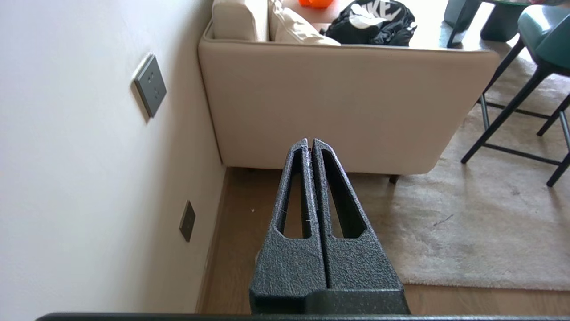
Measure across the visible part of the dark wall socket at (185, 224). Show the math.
True size ≈ 8.6 cm
Opposite edges: (183, 236), (191, 205)
Size in pixels = √((191 − 183)² + (236 − 205)²) = 32 px
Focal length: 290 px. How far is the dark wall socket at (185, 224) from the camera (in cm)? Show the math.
Distance from the camera = focal length × true size / size in pixels = 290 × 8.6 / 32 = 77.9 cm
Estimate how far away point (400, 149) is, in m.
1.05
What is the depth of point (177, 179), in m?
0.68
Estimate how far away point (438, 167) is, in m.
1.38
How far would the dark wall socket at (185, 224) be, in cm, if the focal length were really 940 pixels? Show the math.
Distance from the camera = focal length × true size / size in pixels = 940 × 8.6 / 32 = 252.6 cm
